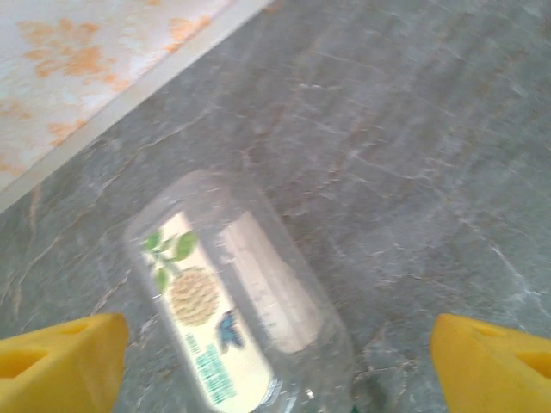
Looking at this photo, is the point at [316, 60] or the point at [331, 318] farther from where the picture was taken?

The point at [316, 60] is deeper.

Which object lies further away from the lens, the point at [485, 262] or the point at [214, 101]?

the point at [214, 101]

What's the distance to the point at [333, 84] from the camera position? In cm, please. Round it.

The point at [333, 84] sits about 19 centimetres away.

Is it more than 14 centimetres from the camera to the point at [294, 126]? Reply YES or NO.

YES

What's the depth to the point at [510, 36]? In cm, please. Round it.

Estimated at 16 centimetres.

